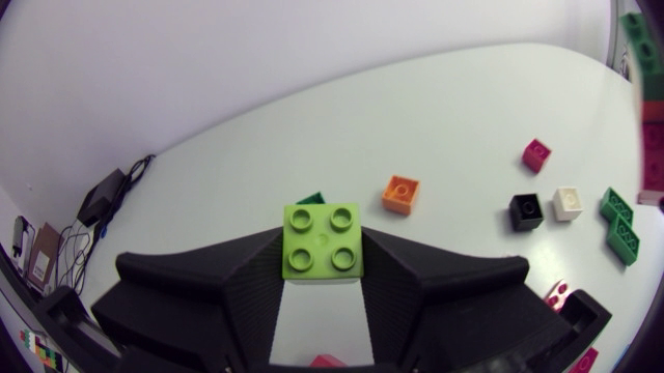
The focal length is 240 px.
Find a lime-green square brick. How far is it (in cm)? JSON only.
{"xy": [322, 253], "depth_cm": 8.7}
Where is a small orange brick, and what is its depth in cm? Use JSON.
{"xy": [399, 195], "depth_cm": 22.8}
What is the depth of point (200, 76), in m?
0.454
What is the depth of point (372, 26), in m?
0.431
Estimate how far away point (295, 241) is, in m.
0.090
